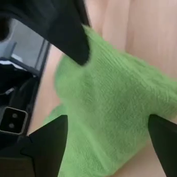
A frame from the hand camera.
The gripper's remaining advance to be level with the green towel at x=111, y=106 is 14 millimeters.
